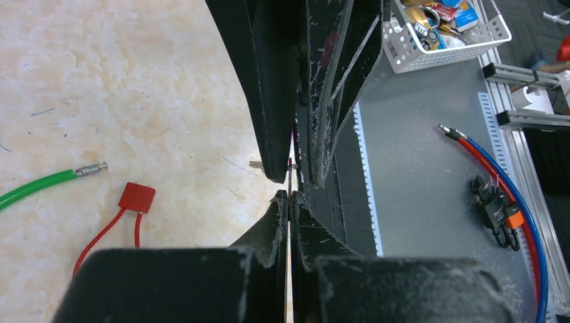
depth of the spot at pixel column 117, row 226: 34.9 cm.
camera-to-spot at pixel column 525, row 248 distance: 58.5 cm.
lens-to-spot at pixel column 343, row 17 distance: 9.6 cm.
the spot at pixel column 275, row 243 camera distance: 8.2 cm.
